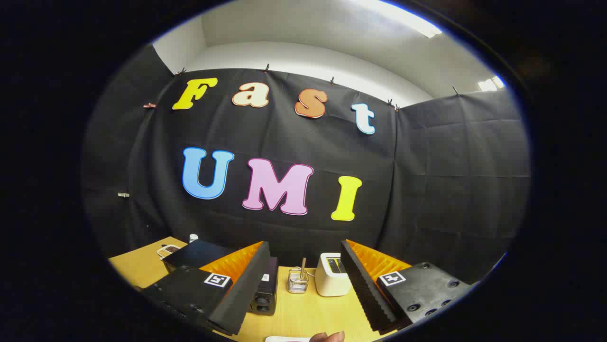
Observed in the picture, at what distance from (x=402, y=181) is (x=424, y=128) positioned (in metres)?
0.447

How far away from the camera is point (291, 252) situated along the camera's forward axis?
76.6cm

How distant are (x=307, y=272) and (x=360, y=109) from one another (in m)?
1.151

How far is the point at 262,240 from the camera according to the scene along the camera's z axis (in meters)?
0.743

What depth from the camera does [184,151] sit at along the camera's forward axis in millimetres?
663

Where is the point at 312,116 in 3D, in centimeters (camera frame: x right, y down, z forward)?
(2.5, -37.0, 81.7)

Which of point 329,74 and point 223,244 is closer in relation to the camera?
point 223,244

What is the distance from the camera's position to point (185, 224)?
643 mm

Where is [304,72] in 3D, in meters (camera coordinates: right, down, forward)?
(-0.023, -0.841, 0.875)

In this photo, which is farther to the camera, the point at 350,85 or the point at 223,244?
the point at 350,85

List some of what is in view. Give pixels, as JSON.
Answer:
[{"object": "dark toaster oven", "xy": [201, 254]}]

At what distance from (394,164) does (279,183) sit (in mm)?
762

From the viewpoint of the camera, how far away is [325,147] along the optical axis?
2.716 feet

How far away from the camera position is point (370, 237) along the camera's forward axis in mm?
861

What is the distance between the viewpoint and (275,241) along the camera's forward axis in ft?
2.479

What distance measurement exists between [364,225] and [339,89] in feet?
3.372

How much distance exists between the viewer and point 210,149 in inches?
27.71

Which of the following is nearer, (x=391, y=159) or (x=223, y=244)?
(x=223, y=244)
